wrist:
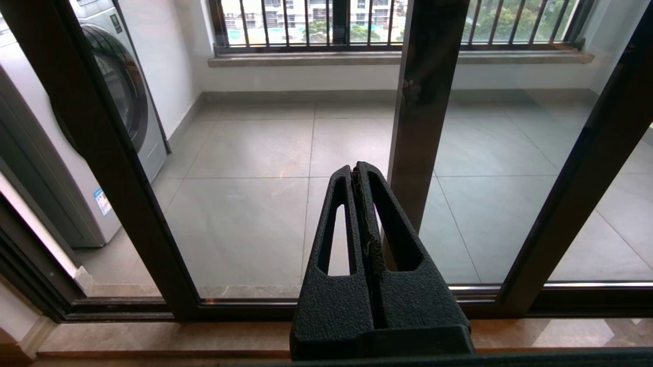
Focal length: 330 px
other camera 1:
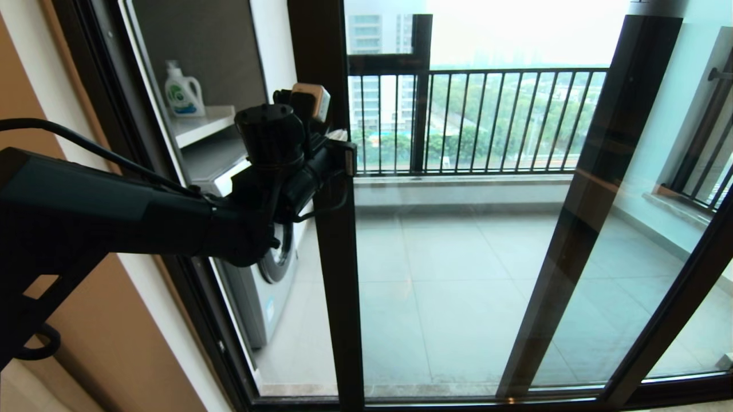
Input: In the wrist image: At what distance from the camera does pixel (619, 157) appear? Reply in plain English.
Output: The camera is separated from pixel (619, 157) by 45.9cm.
